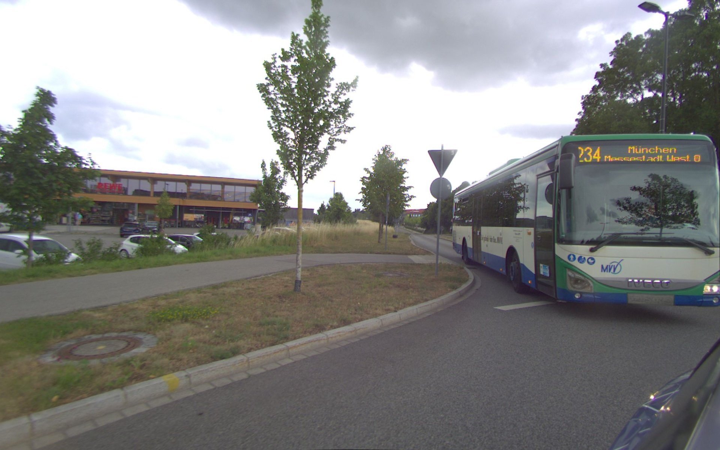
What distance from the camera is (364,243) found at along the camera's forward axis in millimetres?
21408

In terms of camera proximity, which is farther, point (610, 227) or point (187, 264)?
point (187, 264)

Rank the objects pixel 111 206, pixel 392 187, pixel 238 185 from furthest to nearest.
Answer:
1. pixel 238 185
2. pixel 111 206
3. pixel 392 187

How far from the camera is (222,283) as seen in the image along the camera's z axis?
306 inches

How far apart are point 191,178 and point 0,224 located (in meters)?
51.1

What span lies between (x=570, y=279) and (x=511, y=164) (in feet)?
12.6

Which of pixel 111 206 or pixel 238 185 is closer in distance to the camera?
pixel 111 206

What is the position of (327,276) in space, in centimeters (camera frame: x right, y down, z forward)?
(-69, 132, 910)

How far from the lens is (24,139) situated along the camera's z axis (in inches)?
409

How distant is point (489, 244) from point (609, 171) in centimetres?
497

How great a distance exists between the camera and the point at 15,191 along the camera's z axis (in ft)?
34.2

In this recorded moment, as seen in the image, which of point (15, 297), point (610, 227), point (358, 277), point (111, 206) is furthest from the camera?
point (111, 206)

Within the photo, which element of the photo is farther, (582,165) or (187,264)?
(187,264)

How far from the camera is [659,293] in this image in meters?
5.74

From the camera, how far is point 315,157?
6907mm

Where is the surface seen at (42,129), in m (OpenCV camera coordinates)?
(-9.41, -2.64, 11.20)

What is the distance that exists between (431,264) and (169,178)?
194 feet

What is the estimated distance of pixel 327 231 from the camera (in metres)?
22.4

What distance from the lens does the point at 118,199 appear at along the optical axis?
51697mm

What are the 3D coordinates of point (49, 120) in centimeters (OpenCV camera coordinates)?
(-951, -302, 1159)

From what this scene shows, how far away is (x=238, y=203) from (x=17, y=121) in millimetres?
47990

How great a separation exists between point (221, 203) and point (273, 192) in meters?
35.4

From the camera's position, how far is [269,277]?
28.7ft
